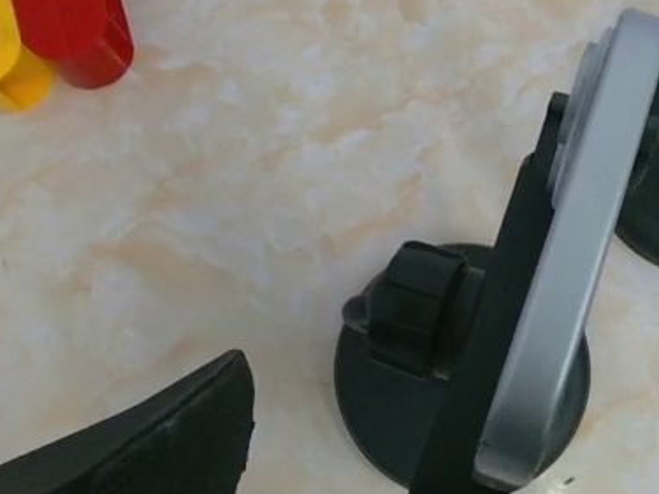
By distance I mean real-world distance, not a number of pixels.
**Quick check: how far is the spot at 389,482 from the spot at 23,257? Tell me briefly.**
About 19.9 centimetres apart.

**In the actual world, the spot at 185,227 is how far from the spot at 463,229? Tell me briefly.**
roughly 13.0 centimetres

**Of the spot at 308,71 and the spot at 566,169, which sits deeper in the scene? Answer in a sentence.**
The farther one is the spot at 308,71.

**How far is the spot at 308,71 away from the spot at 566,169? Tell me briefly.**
About 29.6 centimetres, straight-line.

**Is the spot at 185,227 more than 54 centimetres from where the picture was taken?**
no

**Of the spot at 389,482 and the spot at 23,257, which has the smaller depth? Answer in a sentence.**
The closer one is the spot at 389,482.

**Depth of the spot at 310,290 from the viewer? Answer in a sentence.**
I'd estimate 35.6 centimetres.

